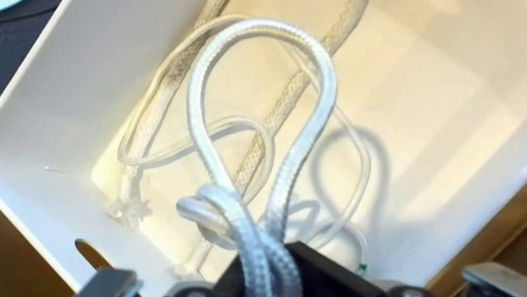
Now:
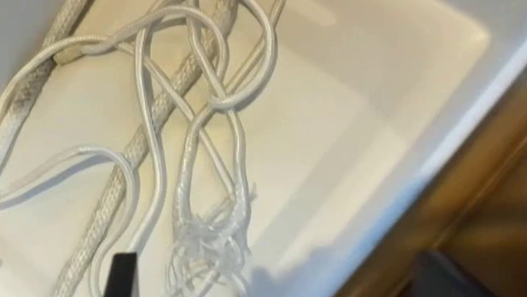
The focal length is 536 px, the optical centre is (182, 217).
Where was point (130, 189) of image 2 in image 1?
[268, 154]
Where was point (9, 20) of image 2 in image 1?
[172, 9]
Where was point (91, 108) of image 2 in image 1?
[233, 83]
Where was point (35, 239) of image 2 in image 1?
[183, 193]
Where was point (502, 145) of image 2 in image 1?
out of view
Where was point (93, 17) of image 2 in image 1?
out of view
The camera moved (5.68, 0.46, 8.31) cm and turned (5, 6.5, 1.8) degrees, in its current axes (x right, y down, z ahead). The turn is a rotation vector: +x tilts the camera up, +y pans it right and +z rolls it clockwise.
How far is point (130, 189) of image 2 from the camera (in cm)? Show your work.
Same point in image 1: (268, 154)
Lens distortion: small
With the camera's turn undone = (268, 154) rotated by (-5, -6.5, -1.8) degrees = (205, 200)
Shift in x = 205 − 130 = 75 px
Pixels from centre = 205 − 182 = 23 px
Depth = (focal length × move right − pixels from centre × move ahead) / shift = (536 × 5.68 − 23 × 8.31) / 75 = (3044.48 − 191.13) / 75 = 2853.35 / 75 = 38.0 cm
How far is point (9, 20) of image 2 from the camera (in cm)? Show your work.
Same point in image 1: (172, 9)
Lens distortion: small
With the camera's turn undone = (172, 9) rotated by (-5, -6.5, -1.8) degrees = (106, 61)
Shift in x = 106 − 9 = 97 px
Pixels from centre = 106 − 182 = -76 px
Depth = (focal length × move right − pixels from centre × move ahead) / shift = (536 × 5.68 − (-76) × 8.31) / 97 = (3044.48 − (-631.56)) / 97 = 3676.04 / 97 = 37.9 cm
